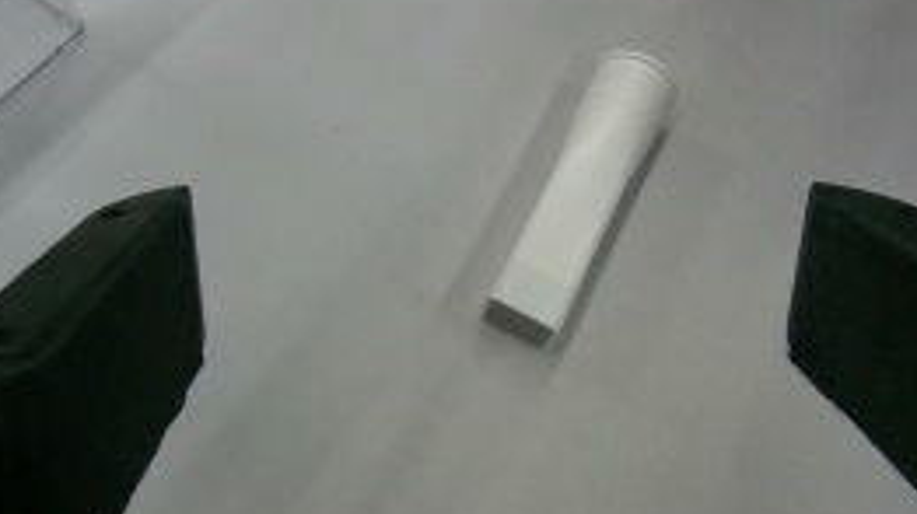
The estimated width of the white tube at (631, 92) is 2 centimeters.
